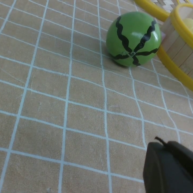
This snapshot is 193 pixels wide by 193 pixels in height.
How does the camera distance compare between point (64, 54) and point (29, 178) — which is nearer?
point (29, 178)

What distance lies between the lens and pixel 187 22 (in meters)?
0.45

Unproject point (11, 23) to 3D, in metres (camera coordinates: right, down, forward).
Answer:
(-0.113, -0.098, 0.317)

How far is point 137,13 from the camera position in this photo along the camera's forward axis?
1.102 feet

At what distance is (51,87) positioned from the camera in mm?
270

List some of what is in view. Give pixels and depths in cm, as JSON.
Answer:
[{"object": "basket", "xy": [190, 64], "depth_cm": 40.2}]

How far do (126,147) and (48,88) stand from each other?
10.6cm

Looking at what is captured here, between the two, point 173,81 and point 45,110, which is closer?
point 45,110

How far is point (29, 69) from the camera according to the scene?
274 millimetres

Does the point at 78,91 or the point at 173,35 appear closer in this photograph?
the point at 78,91

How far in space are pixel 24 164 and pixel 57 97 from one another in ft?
0.30

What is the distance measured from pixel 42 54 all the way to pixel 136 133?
0.493 feet

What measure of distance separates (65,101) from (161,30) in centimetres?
27.2

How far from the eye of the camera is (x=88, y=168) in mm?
222

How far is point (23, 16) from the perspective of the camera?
1.116 ft

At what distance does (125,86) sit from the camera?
1.111 feet

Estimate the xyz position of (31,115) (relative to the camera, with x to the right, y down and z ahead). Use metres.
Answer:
(-0.064, 0.018, 0.232)

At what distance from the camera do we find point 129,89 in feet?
1.11
